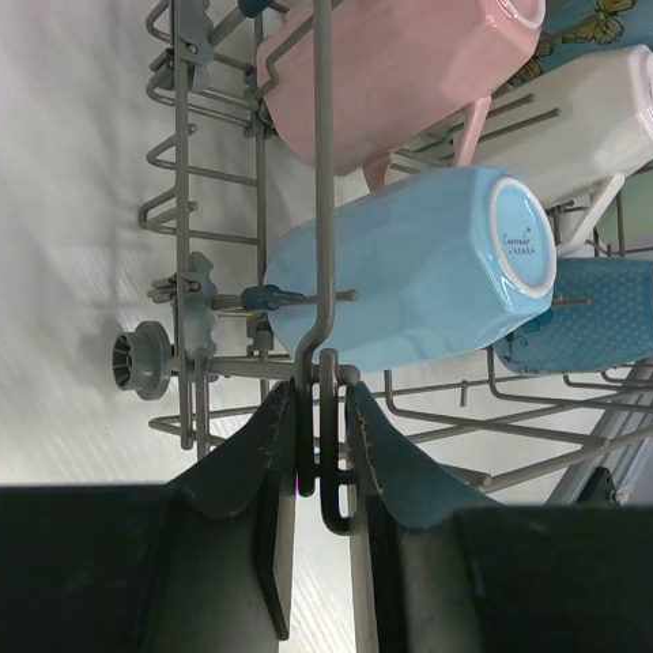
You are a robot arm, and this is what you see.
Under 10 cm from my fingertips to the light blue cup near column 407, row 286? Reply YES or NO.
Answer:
YES
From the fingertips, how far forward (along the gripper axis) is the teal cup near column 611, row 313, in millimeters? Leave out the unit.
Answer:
131
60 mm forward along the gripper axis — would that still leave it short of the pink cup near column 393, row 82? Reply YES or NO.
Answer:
YES
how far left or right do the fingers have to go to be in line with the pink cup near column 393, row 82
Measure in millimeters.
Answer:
27 to the right
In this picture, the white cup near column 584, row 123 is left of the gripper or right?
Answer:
right
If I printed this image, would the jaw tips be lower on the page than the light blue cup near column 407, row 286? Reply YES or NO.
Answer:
YES
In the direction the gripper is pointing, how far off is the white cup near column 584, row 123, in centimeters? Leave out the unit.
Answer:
19.6
